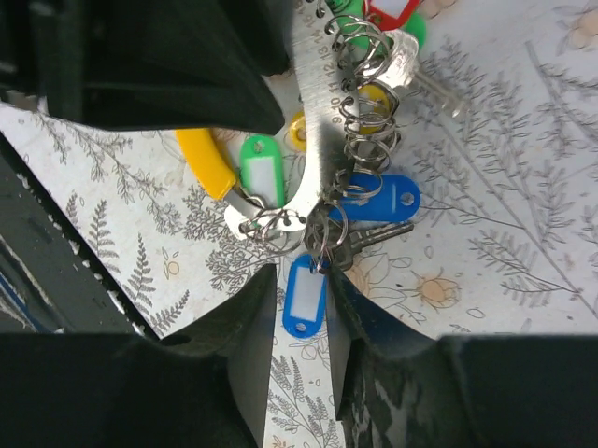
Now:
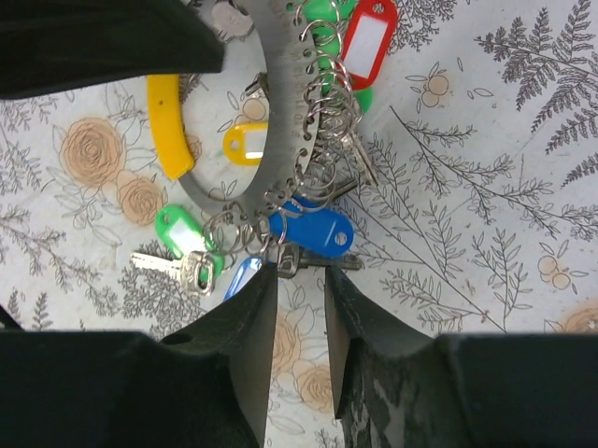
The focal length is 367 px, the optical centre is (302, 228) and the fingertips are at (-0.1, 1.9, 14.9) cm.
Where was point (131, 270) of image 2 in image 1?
[198, 189]
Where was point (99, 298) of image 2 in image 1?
[161, 214]
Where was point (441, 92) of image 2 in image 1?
[593, 33]
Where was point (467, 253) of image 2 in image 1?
[575, 224]
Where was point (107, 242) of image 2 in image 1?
[176, 156]
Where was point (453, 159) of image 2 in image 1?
[586, 115]
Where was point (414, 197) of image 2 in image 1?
[529, 153]
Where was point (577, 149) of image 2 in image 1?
out of view
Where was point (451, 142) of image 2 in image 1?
[590, 95]
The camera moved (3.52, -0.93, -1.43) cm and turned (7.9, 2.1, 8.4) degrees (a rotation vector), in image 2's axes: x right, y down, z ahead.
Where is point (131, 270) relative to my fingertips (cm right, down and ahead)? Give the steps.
In image 1: (198, 189)
Lens distortion: small
Corrected for the turn = (198, 189) rotated by (-7.9, -2.1, -8.4) degrees = (183, 256)
Shift in x = 183 - 131 = 52 px
Pixels from centre = 183 - 302 = -119 px
Depth = (focal length * move right - pixels from centre * move ahead) / shift = (367 * 3.52 - (-119) * (-1.43)) / 52 = (1291.84 - 170.17) / 52 = 1121.67 / 52 = 21.6 cm
Right of the camera = (x - centre x) * depth / focal length = (131 - 302) * 21.6 / 367 = -10.1 cm
Down from the camera = (y - centre y) * depth / focal length = (270 - 228) * 21.6 / 367 = 2.5 cm
From the fingertips = (right, down, depth) - fingertips = (-10.1, 2.5, 21.6) - (-0.1, 1.9, 14.9) = (-10.0, 0.6, 6.7) cm
Between the fingers? no
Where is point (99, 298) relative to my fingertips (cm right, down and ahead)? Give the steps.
In image 1: (161, 214)
Lens distortion: small
Corrected for the turn = (161, 214) rotated by (-7.9, -2.1, -8.4) degrees = (147, 287)
Shift in x = 147 - 99 = 48 px
Pixels from centre = 147 - 302 = -155 px
Depth = (focal length * move right - pixels from centre * move ahead) / shift = (367 * 3.52 - (-155) * (-1.43)) / 48 = (1291.84 - 221.65) / 48 = 1070.19 / 48 = 22.3 cm
Right of the camera: about -12.5 cm
Down from the camera: about 4.3 cm
From the fingertips = (right, down, depth) - fingertips = (-12.5, 4.3, 22.3) - (-0.1, 1.9, 14.9) = (-12.4, 2.4, 7.4) cm
Between the fingers? no
